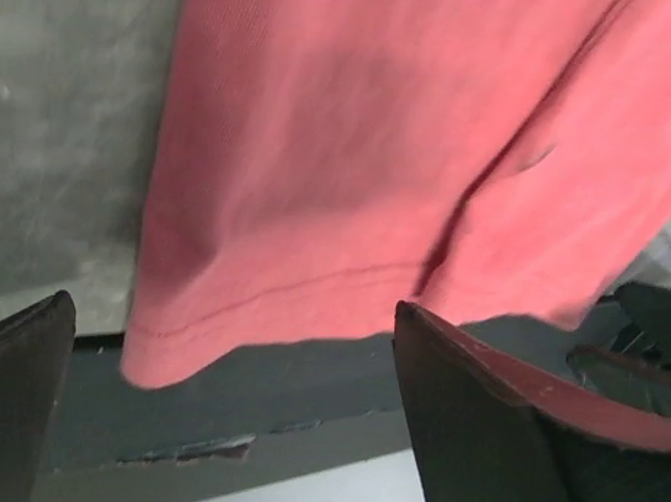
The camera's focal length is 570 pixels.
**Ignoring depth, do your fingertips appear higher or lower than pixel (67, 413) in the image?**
higher

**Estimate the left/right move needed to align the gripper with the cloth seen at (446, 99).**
0.063 meters right

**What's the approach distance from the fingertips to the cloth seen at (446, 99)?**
0.062 meters

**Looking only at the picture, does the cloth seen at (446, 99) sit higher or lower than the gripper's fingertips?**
higher

